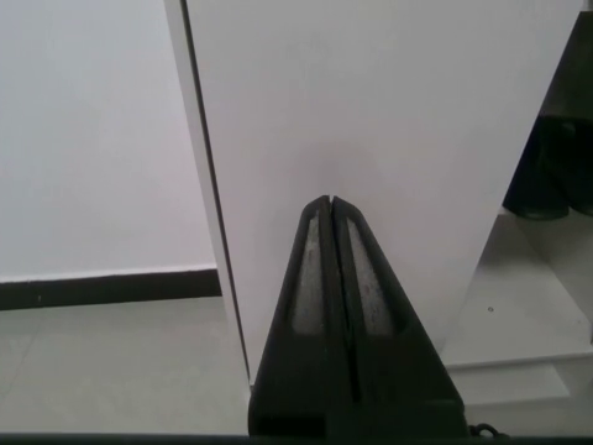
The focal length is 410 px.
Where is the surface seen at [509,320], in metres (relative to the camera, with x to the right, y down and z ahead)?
(0.317, 0.146, 0.598)

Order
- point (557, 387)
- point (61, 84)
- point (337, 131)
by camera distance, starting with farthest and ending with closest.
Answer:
point (557, 387) > point (61, 84) > point (337, 131)

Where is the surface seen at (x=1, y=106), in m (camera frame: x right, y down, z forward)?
(-0.397, -0.156, 0.548)

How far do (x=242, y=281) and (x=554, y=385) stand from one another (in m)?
0.587

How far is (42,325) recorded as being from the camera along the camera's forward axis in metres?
0.750

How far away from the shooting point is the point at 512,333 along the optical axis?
22.96 inches

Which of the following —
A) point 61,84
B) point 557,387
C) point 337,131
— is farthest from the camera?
point 557,387

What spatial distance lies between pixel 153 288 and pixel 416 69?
645 millimetres

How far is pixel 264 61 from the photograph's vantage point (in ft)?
0.828

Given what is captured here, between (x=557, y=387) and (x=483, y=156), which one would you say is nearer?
(x=483, y=156)

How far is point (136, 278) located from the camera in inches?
29.50

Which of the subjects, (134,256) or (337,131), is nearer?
(337,131)

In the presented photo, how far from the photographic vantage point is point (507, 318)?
1.973 ft

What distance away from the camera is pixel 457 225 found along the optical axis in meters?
0.367

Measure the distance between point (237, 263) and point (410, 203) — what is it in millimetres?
158

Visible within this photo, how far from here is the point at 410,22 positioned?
25.0 centimetres

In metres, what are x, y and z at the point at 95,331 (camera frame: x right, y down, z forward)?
(-0.367, 0.201, 0.739)

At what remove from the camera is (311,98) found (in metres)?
0.272

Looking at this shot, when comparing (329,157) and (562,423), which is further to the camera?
(562,423)

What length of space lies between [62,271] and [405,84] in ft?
2.312

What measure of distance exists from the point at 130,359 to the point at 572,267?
735mm

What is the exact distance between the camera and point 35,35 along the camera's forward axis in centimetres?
49.7
